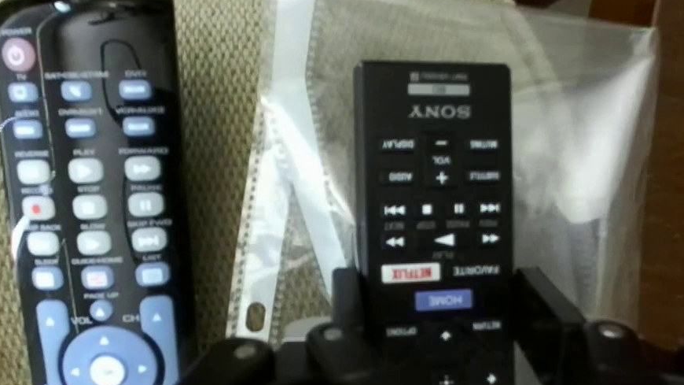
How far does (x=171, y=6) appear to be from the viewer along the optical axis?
0.15 m

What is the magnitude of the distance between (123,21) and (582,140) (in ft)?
0.47

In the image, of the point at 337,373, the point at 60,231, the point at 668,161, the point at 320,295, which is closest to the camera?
the point at 337,373

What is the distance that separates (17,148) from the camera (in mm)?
151

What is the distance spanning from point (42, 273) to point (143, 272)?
1.05 inches

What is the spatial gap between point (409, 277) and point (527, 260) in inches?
2.06

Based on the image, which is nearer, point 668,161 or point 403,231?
point 403,231

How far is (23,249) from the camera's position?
15.4 centimetres

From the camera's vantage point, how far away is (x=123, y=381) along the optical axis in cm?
15.7

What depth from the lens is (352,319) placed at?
132 mm

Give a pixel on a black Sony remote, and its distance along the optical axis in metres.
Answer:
[437,110], 0.159 metres

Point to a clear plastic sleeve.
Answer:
(583, 124)

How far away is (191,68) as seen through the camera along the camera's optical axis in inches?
7.78

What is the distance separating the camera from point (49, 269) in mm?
153

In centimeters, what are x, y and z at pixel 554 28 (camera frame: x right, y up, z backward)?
(6.9, 5.3, -19.3)

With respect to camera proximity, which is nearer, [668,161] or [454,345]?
[454,345]

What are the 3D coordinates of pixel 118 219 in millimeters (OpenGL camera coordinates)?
(-60, -7, -153)

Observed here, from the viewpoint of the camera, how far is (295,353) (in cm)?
12.5

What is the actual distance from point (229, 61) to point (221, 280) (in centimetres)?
7.4
